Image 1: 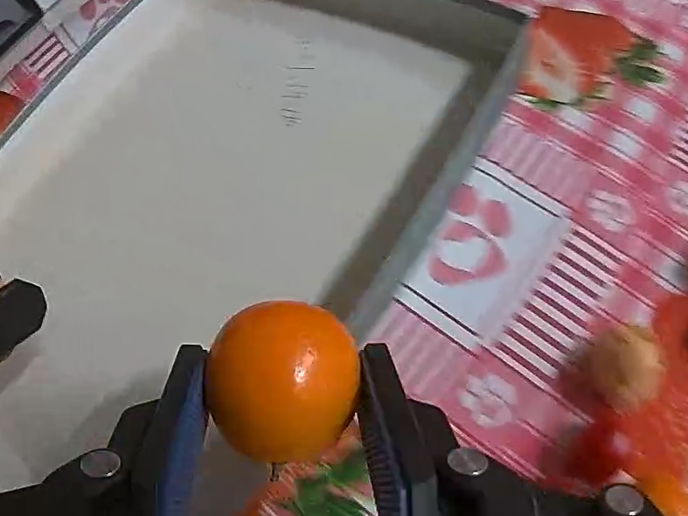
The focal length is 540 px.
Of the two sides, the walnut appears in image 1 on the right.
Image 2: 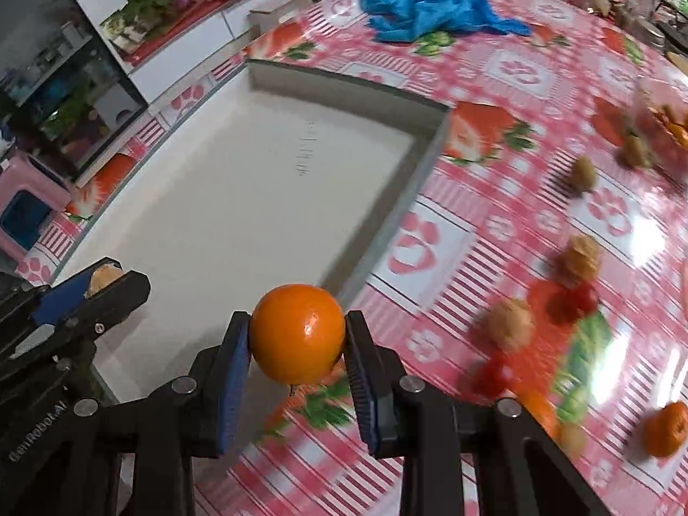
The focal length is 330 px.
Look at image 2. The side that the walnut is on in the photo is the right.
